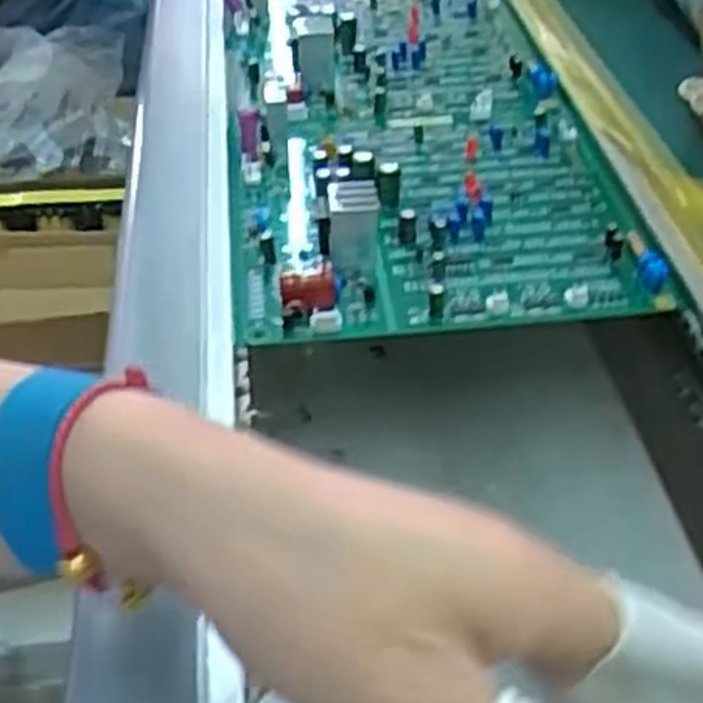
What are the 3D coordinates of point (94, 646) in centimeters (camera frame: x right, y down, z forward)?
(-7.6, 8.7, 30.2)

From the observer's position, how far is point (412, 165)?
507mm

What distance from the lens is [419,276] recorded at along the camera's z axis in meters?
0.434

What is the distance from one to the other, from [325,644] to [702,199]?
33.5 centimetres

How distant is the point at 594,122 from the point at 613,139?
0.022 m

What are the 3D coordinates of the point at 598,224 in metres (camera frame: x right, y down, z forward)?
(0.115, -0.059, 0.460)

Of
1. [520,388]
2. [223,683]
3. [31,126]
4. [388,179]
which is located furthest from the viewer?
[31,126]

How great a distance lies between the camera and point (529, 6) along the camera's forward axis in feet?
2.125

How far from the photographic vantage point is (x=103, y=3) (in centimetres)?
111.1

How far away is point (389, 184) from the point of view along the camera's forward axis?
1.539 ft

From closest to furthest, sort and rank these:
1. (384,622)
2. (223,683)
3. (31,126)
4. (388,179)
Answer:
(384,622)
(223,683)
(388,179)
(31,126)

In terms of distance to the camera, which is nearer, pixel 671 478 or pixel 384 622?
pixel 384 622

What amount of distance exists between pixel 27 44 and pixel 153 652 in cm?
69.6

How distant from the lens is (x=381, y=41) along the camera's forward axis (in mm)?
626

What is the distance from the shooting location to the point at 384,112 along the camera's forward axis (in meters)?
0.550

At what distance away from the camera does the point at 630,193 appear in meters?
0.469

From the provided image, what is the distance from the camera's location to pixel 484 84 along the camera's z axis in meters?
0.572

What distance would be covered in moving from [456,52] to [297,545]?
0.484 meters

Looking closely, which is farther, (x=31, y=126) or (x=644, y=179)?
(x=31, y=126)

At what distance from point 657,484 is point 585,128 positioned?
0.624 ft

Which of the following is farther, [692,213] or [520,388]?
[520,388]

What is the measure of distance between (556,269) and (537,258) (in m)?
0.012

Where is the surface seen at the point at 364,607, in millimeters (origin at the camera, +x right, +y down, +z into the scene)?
(3, 49, 193)
